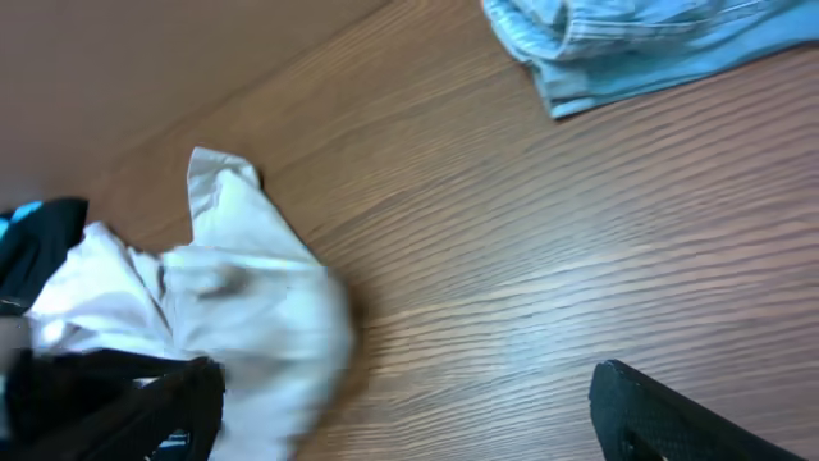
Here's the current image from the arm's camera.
does the shorts at (245,307) fall within 100 millimeters of gripper tips
(yes/no) No.
